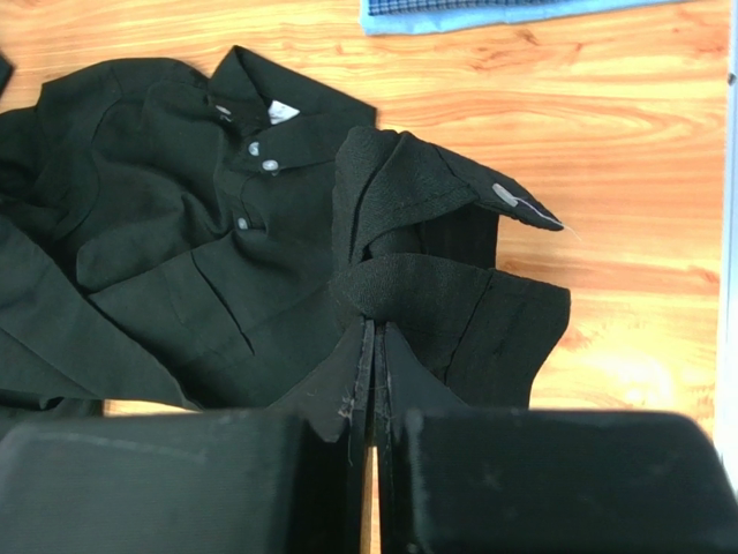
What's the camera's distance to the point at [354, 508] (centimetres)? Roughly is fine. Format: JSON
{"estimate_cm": 6}
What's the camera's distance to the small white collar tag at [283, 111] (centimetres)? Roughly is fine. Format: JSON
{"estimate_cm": 45}
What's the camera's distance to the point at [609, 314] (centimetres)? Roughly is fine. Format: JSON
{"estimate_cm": 37}
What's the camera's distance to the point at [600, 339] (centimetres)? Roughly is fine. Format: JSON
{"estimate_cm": 37}
